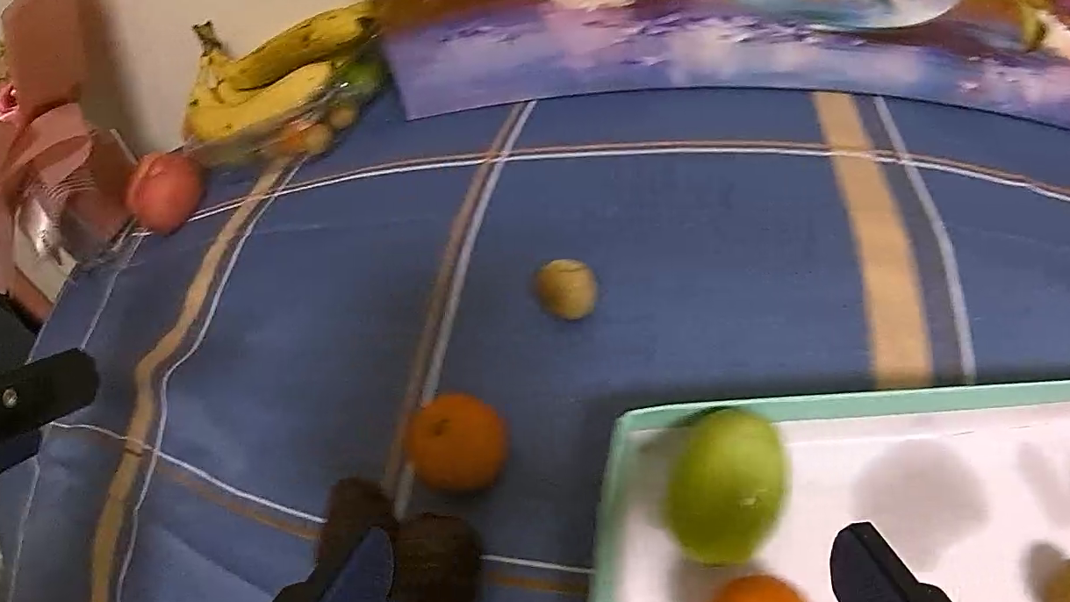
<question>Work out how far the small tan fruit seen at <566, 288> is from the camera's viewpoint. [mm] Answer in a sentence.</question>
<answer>From where the picture was taken, the small tan fruit seen at <566, 288> is about 222 millimetres away.</answer>
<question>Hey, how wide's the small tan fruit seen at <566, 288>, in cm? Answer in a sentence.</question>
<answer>The physical width of the small tan fruit seen at <566, 288> comes out to 2.7 centimetres.</answer>
